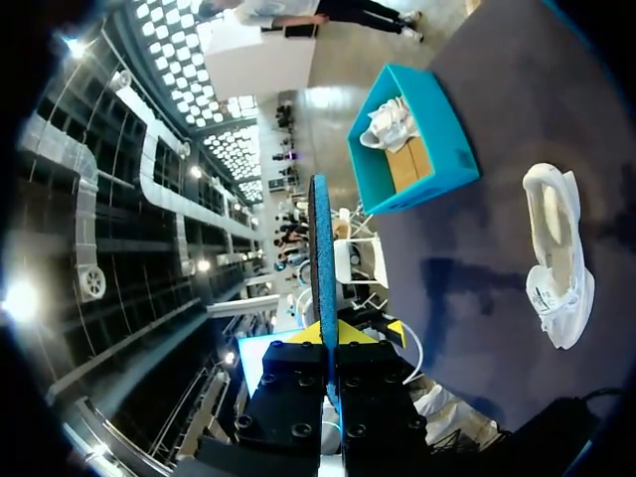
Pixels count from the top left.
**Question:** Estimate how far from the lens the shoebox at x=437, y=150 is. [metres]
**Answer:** Its depth is about 0.318 m.

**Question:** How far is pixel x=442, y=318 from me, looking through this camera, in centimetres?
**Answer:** Close to 55.0 cm.

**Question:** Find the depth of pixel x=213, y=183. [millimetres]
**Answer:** That's 6913 mm.

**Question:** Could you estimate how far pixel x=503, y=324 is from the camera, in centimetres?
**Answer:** Approximately 32.1 cm.

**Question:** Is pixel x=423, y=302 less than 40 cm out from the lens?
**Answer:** no

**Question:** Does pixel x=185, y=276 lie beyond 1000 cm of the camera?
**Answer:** no

